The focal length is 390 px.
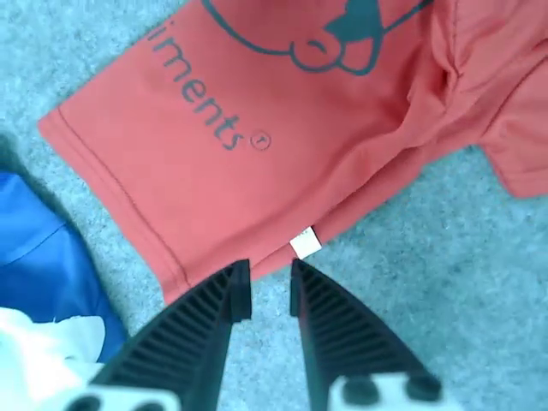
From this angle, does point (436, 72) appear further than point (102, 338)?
No

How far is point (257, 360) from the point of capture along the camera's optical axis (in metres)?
0.254

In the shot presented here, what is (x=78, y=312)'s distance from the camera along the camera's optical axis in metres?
0.229

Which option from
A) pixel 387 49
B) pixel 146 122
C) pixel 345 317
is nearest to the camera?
pixel 345 317

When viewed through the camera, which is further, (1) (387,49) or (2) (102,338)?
(2) (102,338)

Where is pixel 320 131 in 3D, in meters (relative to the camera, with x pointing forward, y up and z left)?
(0.217, 0.042, -0.027)

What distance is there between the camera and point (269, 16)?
0.207 m

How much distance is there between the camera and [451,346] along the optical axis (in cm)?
24.3

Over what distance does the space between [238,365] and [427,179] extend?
16.7cm

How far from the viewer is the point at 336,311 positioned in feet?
0.337

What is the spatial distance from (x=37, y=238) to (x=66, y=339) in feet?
0.222

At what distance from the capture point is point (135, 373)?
0.082 metres

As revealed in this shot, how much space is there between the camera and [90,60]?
22.1cm

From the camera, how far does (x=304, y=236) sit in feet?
0.734

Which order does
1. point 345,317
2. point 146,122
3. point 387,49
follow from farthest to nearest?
point 146,122
point 387,49
point 345,317

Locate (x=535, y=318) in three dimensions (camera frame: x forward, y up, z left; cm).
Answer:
(23.5, -6.8, -16.0)

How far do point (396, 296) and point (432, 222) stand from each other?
0.051m

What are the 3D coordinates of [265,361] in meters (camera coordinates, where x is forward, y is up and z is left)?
(0.254, -0.101, 0.005)

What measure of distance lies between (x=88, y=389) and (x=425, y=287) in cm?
20.7

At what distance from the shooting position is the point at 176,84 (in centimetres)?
22.1

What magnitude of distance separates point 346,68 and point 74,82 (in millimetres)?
155

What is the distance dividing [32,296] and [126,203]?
8.1 centimetres

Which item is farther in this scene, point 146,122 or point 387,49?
point 146,122
